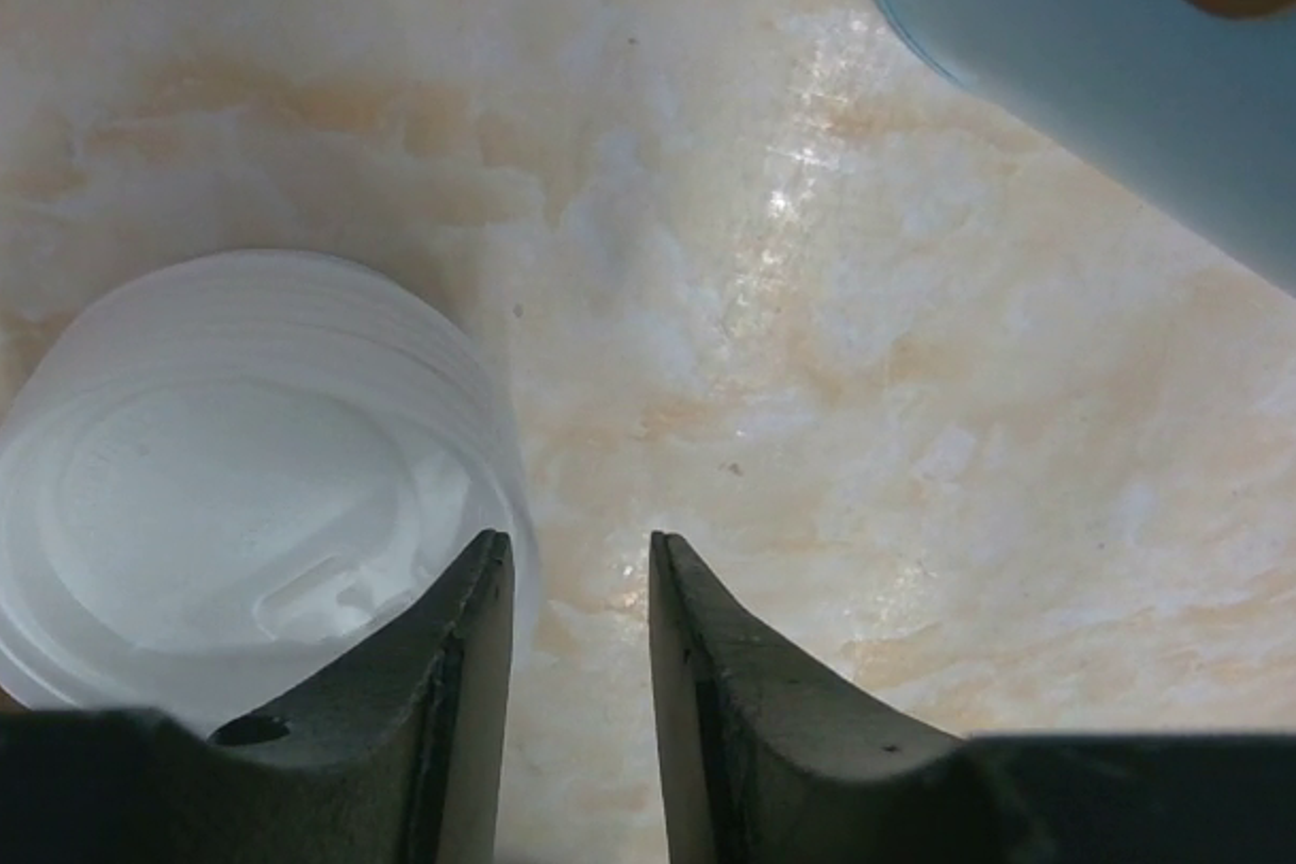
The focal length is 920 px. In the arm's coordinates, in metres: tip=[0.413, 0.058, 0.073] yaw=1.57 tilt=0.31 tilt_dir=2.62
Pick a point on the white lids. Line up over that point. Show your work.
White lids: at (226, 490)
Spot straight below the gripper: (538, 386)
Error right in the picture ≈ -0.059 m
Error up in the picture ≈ 0.001 m
Picture right, in the arm's axes = (cos(yaw), sin(yaw)) = (cos(1.57), sin(1.57)) = (0.001, 1.000)
Picture up, in the arm's axes = (-sin(yaw), cos(yaw)) = (-1.000, 0.001)
Move = error right * picture right + error up * picture up = -0.059 * (0.001, 1.000) + 0.001 * (-1.000, 0.001) = (-0.001, -0.059) m
Goal = tip + move = (0.413, 0.058) + (-0.001, -0.059) = (0.412, -0.001) m
Length of the move = sqrt((-0.001)^2 + (-0.059)^2) = 0.059 m
Lined up to begin with (within 0.02 m)? 0.059 >= 0.02, so no
